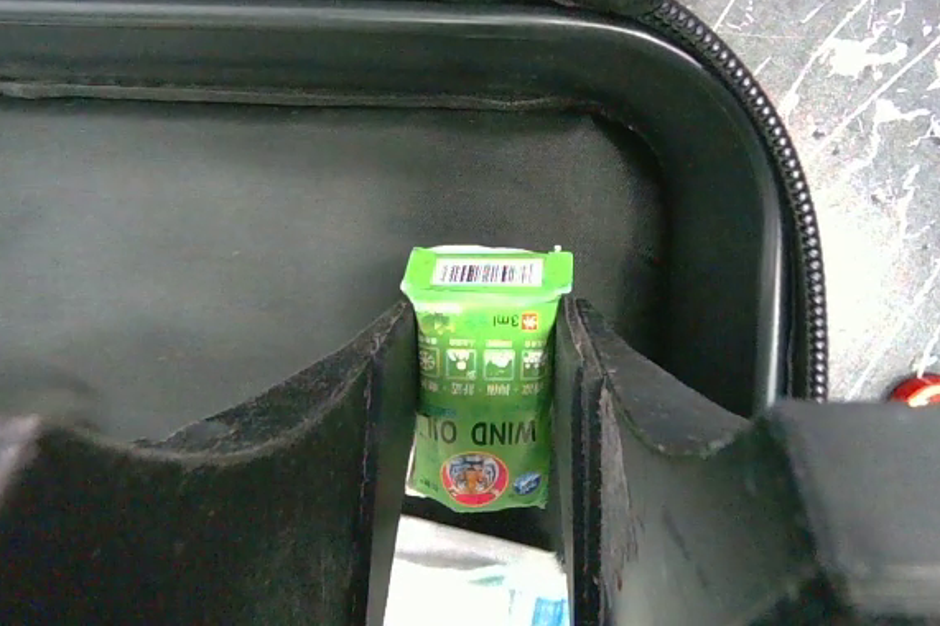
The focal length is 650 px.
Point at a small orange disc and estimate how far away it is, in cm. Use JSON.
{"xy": [922, 391], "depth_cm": 17.9}
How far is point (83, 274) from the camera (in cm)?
18.1
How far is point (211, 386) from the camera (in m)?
0.182
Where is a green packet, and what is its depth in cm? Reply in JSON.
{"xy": [483, 300], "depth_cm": 12.9}
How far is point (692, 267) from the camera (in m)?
0.149
